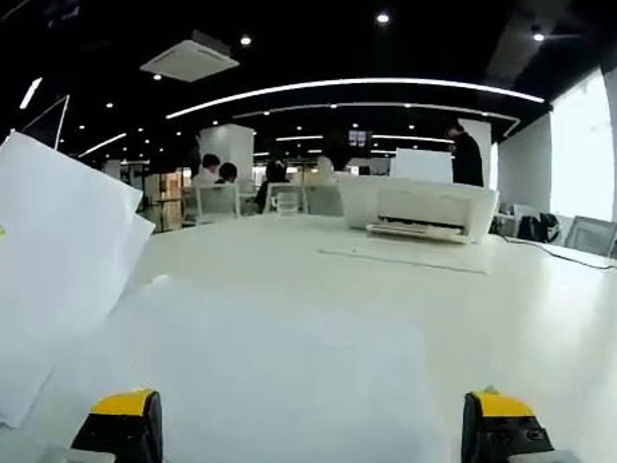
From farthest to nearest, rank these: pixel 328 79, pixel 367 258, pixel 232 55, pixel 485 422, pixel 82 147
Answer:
pixel 82 147 > pixel 328 79 > pixel 232 55 > pixel 367 258 > pixel 485 422

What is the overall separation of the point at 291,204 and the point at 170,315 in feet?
2.94

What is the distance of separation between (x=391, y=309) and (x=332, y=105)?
5.68m

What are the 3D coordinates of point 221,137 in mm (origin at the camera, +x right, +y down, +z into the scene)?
(-1889, -2115, 5776)

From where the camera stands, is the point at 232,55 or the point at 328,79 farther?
the point at 328,79

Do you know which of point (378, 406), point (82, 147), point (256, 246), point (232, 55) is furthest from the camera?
point (82, 147)

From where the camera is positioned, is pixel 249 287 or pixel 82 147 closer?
pixel 249 287

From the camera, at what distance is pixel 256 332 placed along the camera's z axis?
0.677 ft

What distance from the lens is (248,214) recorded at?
3.10 metres

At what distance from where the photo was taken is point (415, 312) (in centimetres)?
24.9

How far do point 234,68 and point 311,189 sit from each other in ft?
9.13

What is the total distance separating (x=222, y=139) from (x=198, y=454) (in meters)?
6.35

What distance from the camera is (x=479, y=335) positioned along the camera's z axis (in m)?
0.20

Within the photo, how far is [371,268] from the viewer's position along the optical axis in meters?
0.40

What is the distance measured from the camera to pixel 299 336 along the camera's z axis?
0.669 feet

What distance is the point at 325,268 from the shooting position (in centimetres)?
39.8

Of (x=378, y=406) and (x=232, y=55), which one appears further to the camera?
(x=232, y=55)

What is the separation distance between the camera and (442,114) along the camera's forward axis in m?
5.01

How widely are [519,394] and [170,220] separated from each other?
5349 millimetres

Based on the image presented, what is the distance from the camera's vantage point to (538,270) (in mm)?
414

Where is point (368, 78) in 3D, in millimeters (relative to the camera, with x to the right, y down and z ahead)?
(876, -2321, 3716)

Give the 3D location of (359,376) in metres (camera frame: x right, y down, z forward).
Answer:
(0.031, 0.087, 0.153)

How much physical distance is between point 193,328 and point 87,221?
6.81 inches
